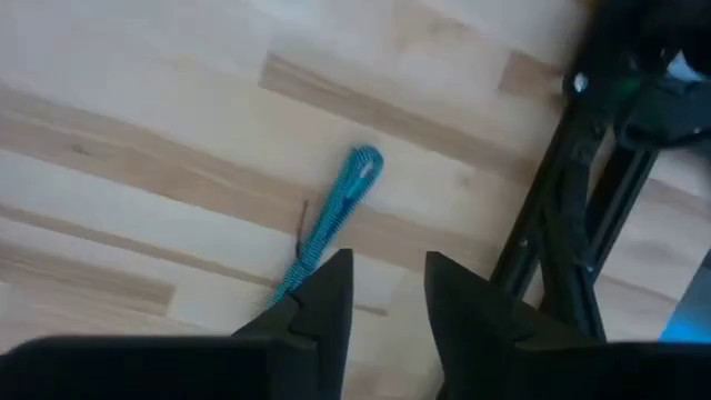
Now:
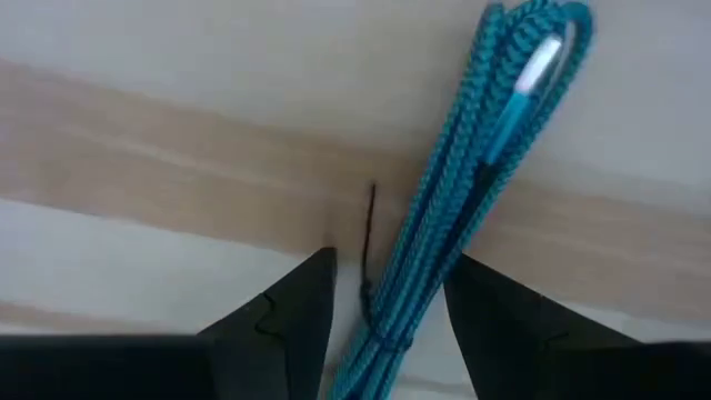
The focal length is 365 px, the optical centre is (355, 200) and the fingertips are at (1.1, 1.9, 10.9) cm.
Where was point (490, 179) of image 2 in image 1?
[348, 203]
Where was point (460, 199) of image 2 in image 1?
[338, 209]
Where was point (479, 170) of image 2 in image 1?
[344, 200]
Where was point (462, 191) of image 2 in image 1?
[338, 206]
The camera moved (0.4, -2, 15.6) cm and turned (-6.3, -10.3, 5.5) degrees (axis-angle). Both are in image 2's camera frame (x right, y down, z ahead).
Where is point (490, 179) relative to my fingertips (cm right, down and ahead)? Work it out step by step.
Match in image 1: (348, 203)
Lens distortion: small
Corrected for the turn = (348, 203) rotated by (6.3, 10.3, -5.5) degrees = (413, 160)
Parallax in x = 413 - 490 = -77 px
Pixels from centre = 413 - 355 = 58 px
Depth = (focal length * move right - pixels from centre * move ahead) / parallax = (365 * 0.4 - 58 * 15.6) / (-77) = (146 - 904.8) / (-77) = -758.8 / (-77) = 9.9 cm
Right of the camera = (x - centre x) * depth / focal length = (490 - 355) * 9.9 / 365 = 3.7 cm
Down from the camera = (y - centre y) * depth / focal length = (179 - 200) * 9.9 / 365 = -0.6 cm
Offset = (right, down, depth) - fingertips = (3.7, -0.6, 9.9) - (1.1, 1.9, 10.9) = (2.6, -2.5, -1.0) cm
Between the fingers? no
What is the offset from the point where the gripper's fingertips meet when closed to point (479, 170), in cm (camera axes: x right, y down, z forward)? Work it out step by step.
Match in image 1: (344, 200)
Lens distortion: small
Corrected for the turn = (344, 200) rotated by (6.3, 10.3, -5.5) degrees = (408, 157)
Parallax in x = 408 - 479 = -71 px
Pixels from centre = 408 - 355 = 53 px
Depth = (focal length * move right - pixels from centre * move ahead) / parallax = (365 * 0.4 - 53 * 15.6) / (-71) = (146 - 826.8) / (-71) = -680.8 / (-71) = 9.6 cm
Right of the camera = (x - centre x) * depth / focal length = (479 - 355) * 9.6 / 365 = 3.3 cm
Down from the camera = (y - centre y) * depth / focal length = (170 - 200) * 9.6 / 365 = -0.8 cm
Offset = (right, down, depth) - fingertips = (3.3, -0.8, 9.6) - (1.1, 1.9, 10.9) = (2.2, -2.7, -1.3) cm
Between the fingers? no
